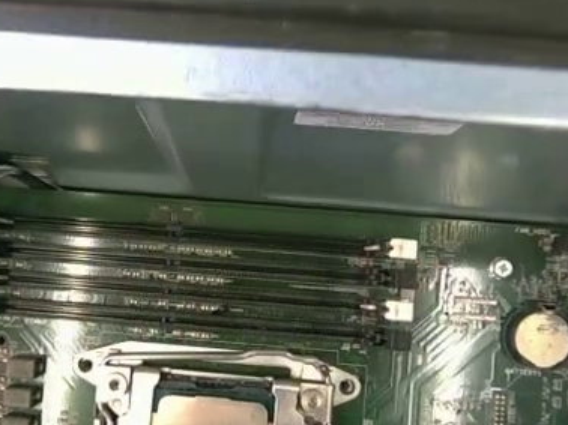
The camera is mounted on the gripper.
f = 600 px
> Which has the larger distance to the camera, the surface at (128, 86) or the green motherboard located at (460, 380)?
the green motherboard located at (460, 380)
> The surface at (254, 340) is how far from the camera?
~8.3 inches
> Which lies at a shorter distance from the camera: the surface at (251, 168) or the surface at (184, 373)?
the surface at (251, 168)
